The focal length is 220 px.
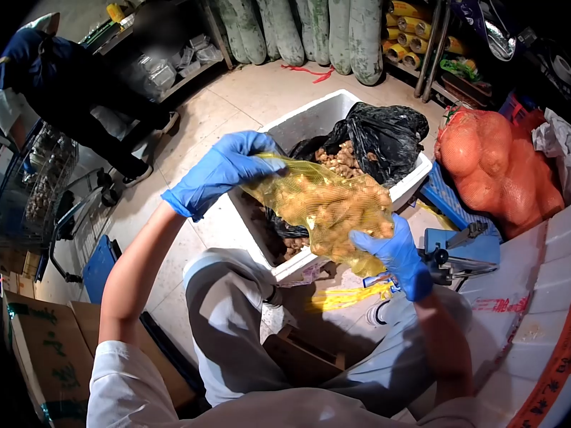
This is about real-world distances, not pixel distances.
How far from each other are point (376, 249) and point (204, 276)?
0.943 feet

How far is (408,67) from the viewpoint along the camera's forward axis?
905 mm

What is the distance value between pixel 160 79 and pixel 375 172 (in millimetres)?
1422

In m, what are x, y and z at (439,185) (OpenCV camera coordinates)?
(0.572, -0.112, 0.668)

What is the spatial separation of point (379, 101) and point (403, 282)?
1.179 metres

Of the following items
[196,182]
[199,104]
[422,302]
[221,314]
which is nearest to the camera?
[196,182]

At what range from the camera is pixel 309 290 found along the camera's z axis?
76.9cm

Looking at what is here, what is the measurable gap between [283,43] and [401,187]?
126.9 centimetres

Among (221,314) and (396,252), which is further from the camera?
(221,314)

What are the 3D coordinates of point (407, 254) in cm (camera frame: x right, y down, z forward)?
(15.2, 4.9, 23.9)

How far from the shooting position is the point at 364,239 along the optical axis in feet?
0.793

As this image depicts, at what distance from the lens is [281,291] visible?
763 millimetres

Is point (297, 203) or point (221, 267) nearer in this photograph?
point (297, 203)

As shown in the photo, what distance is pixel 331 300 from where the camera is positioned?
0.740 metres

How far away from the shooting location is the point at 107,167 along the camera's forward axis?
4.193 ft

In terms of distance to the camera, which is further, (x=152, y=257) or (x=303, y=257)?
(x=303, y=257)

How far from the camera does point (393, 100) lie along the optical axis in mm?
1078

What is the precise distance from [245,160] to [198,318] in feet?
0.983

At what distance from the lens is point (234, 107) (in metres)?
1.231

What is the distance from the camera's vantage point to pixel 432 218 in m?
0.766

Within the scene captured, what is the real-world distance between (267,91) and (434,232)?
125.0 cm

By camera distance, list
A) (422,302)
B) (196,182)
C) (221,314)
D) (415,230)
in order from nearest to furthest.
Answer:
(196,182)
(422,302)
(221,314)
(415,230)

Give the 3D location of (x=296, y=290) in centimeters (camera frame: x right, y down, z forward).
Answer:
(3.9, 28.2, 77.2)
